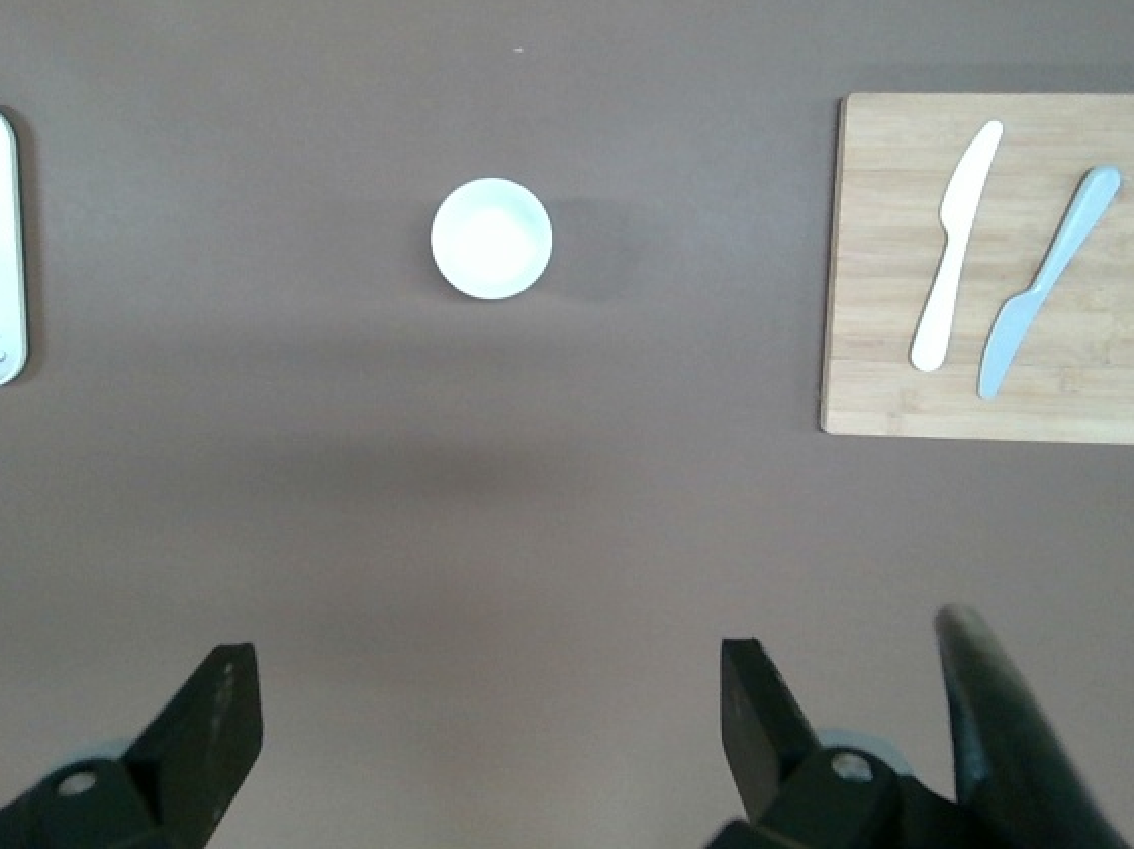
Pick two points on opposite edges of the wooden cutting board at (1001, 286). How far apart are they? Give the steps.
Real span ≈ 23.6 cm
Edge pixels: (1001, 436), (1003, 95)
Span in the image = √((1003 − 1001)² + (436 − 95)²) = 341 px
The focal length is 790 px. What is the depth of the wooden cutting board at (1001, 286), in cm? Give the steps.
Distance = focal length × real span ÷ span in the image = 790 × 23.6 ÷ 341 = 54.7 cm
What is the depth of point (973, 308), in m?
0.543
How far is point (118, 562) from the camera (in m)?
0.633
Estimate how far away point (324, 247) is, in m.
0.586
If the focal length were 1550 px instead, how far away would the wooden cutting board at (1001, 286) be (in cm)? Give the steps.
Distance = focal length × real span ÷ span in the image = 1550 × 23.6 ÷ 341 = 107.3 cm
